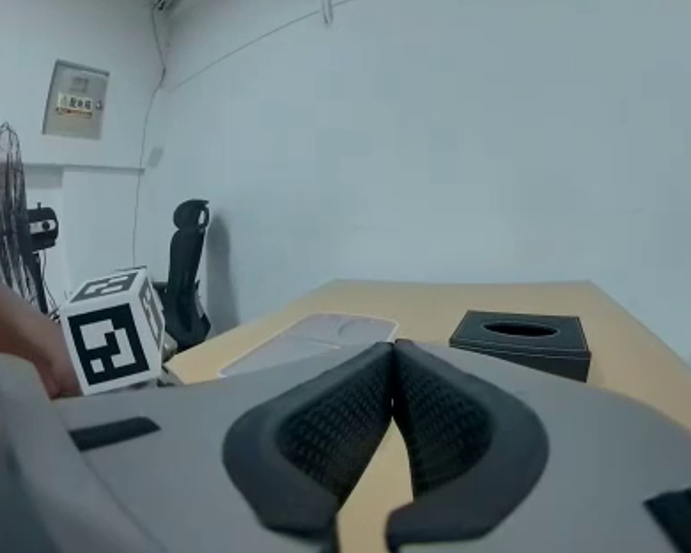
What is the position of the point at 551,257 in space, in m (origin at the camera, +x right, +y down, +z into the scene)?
(0.723, -0.031, 0.781)

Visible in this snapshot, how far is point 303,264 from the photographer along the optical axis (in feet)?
4.368

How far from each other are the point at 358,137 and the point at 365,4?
2.258 feet

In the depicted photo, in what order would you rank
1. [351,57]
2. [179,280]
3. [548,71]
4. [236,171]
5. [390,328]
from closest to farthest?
[390,328], [548,71], [351,57], [179,280], [236,171]

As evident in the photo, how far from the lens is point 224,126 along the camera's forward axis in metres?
1.439

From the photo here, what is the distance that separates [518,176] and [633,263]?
1.805 feet

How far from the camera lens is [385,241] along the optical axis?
42.75 inches

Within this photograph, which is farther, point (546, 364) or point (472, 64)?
point (472, 64)

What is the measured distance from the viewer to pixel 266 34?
3.778 ft

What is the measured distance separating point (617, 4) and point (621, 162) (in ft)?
2.260

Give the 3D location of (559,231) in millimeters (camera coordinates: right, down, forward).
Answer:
(740, -123, 745)

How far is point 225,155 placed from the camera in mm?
1468

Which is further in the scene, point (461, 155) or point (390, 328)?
point (461, 155)

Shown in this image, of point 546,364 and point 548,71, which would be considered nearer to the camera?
point 546,364

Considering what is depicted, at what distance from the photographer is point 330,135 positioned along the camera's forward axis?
3.593ft

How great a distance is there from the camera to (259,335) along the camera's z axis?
68.3 cm

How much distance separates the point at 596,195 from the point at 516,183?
0.299 metres

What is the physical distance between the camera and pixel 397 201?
101.5 centimetres

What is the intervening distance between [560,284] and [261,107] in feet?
5.348

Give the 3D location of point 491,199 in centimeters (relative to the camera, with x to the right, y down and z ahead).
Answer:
(52.2, -26.1, 83.5)

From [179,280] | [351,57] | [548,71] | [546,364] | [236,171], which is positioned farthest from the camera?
[236,171]

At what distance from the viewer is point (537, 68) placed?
608 millimetres

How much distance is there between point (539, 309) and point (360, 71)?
1151 millimetres
